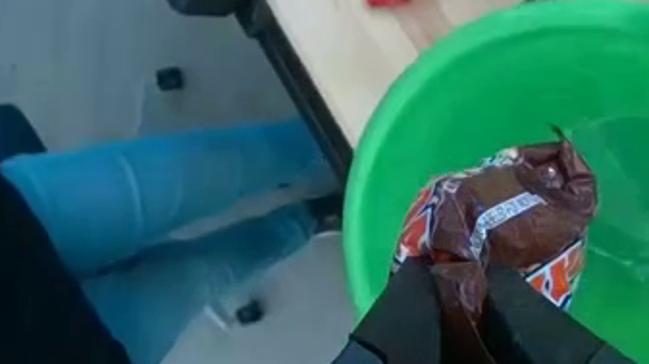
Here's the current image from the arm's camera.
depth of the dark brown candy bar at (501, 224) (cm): 11.1
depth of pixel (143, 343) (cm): 93.8
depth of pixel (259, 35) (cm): 41.8
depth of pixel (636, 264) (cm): 28.0
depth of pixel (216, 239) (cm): 118.6
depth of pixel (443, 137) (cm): 24.5
